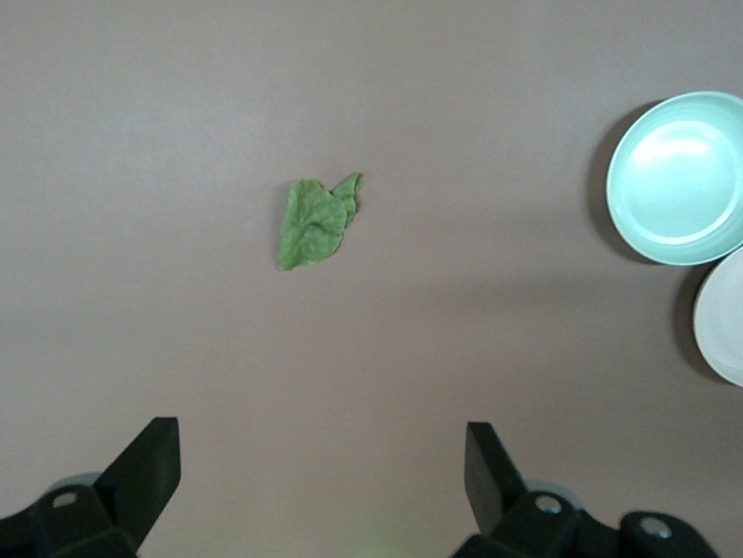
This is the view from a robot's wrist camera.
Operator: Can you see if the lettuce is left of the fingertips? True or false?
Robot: True
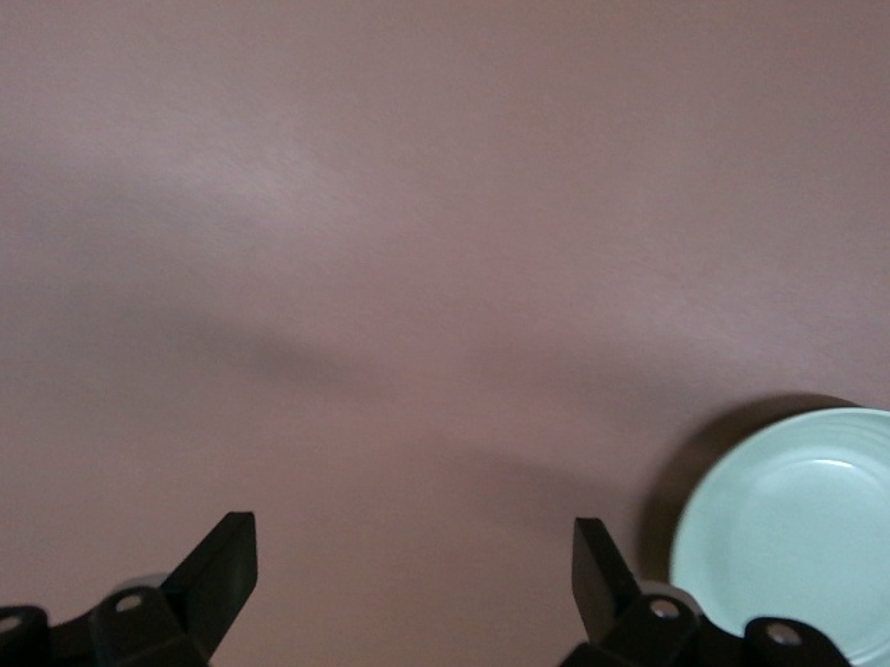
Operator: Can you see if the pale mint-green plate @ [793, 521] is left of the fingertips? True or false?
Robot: False
